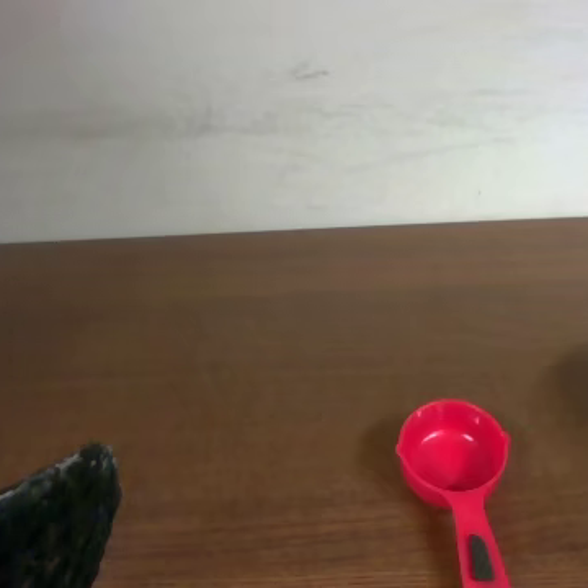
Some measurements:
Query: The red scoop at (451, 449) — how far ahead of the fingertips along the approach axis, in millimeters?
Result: ~171 mm
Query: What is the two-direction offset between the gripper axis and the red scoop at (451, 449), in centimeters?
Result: 4.6 cm right, then 14.8 cm down
